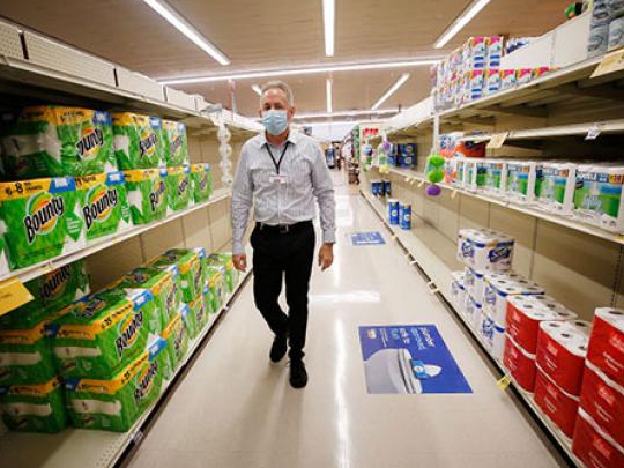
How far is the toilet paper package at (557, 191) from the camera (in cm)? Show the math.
Endpoints: (555, 162), (555, 211)
Physical size: about 23.7 cm
Size in the image = 211 - 162 = 49 px
Focal length: about 360 px
Distance = focal length * physical size / size in the image = 360 * 23.7 / 49 = 174.1 cm
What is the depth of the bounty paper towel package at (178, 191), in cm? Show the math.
Endpoints: (176, 166), (180, 210)
Physical size: about 28.9 cm
Size in the image = sqrt((180 - 176)^2 + (210 - 166)^2) = 44 px
Distance = focal length * physical size / size in the image = 360 * 28.9 / 44 = 236.5 cm
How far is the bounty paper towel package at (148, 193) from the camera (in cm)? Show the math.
Endpoints: (145, 168), (145, 224)
Physical size: about 30.1 cm
Size in the image = 224 - 168 = 56 px
Distance = focal length * physical size / size in the image = 360 * 30.1 / 56 = 193.5 cm
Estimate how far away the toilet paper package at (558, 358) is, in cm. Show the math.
Endpoints: (568, 320), (568, 393)
Physical size: about 32.4 cm
Size in the image = 393 - 320 = 73 px
Distance = focal length * physical size / size in the image = 360 * 32.4 / 73 = 159.8 cm
